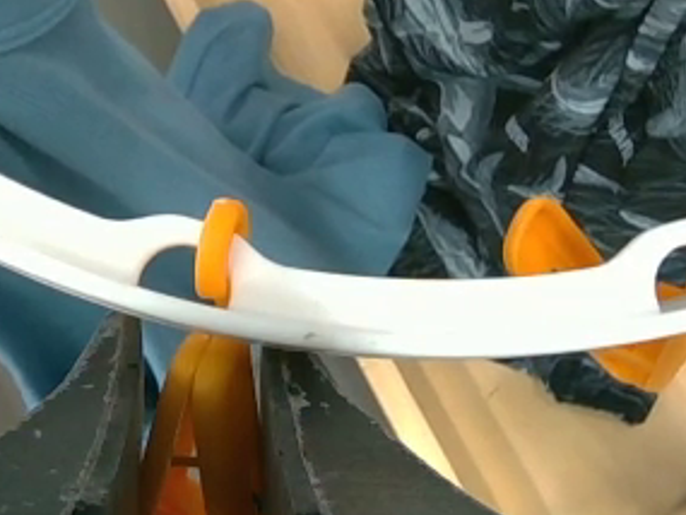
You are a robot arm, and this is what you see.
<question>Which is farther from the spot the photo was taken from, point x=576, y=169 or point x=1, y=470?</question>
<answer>point x=576, y=169</answer>
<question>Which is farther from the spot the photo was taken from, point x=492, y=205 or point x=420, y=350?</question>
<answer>point x=492, y=205</answer>
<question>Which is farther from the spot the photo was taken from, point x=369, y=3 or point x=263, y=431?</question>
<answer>point x=369, y=3</answer>
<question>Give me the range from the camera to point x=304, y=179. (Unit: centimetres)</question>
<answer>47.6</answer>
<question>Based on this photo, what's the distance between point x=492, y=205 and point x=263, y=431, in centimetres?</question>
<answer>37.0</answer>
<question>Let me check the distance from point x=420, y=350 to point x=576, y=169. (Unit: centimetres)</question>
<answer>32.0</answer>
